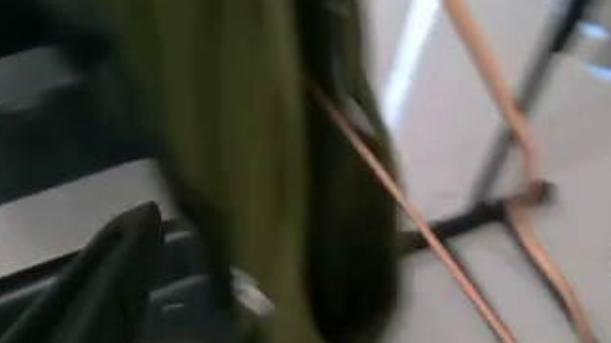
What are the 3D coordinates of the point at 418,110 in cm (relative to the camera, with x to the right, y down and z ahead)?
(24.7, -13.2, 136.0)

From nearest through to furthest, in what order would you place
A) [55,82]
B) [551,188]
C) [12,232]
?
1. [12,232]
2. [55,82]
3. [551,188]

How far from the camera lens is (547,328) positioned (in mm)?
1064

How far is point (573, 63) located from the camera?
146.9 cm

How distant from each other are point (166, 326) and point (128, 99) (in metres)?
0.163

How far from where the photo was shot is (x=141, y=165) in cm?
40.5

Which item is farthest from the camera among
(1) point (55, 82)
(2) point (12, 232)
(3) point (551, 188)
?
(3) point (551, 188)

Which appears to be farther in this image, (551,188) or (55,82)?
(551,188)

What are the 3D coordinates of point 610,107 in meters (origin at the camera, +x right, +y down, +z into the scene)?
(0.699, -0.150, 1.392)

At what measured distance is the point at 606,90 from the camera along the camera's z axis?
142.4 centimetres

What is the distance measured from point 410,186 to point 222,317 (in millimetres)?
905

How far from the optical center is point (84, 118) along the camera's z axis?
429mm

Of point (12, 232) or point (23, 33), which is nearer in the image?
point (12, 232)

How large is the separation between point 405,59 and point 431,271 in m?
0.548

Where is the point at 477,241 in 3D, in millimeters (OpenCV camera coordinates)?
(330, 135, 1165)

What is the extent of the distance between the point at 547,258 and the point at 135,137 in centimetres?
95.2

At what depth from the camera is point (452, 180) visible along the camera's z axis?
1.254 meters

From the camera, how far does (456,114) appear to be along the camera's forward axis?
1357mm

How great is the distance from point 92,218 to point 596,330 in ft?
3.248

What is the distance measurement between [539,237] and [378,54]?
56.1 centimetres

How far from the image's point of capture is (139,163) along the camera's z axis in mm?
406

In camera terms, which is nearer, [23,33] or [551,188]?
[23,33]

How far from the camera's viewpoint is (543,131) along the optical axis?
134.1 centimetres
